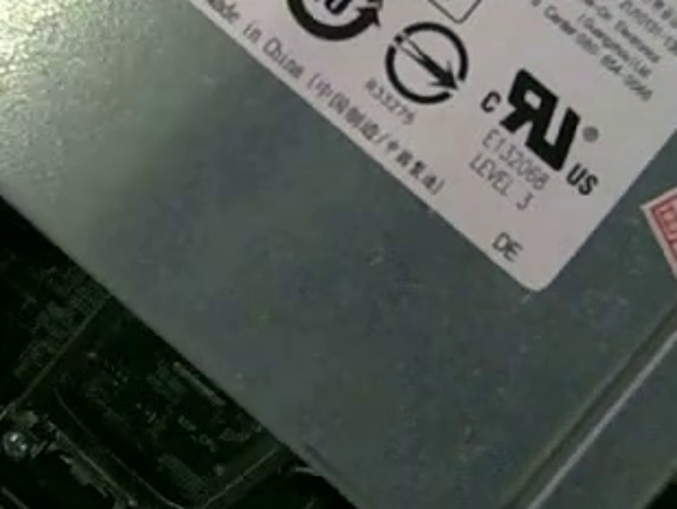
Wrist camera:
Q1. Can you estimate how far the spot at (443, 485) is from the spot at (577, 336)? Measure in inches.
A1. Around 0.6 inches

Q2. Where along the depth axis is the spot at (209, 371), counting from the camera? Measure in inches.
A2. Around 2.4 inches

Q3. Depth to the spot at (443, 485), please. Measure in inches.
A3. Around 2.5 inches

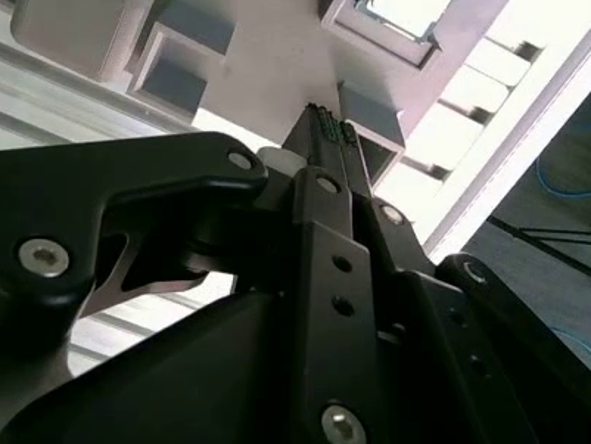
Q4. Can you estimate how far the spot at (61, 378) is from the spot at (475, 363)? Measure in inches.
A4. Around 2.3 inches

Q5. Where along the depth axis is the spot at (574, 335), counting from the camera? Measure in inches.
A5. Around 63.5 inches

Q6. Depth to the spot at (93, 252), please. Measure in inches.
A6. Around 3.1 inches

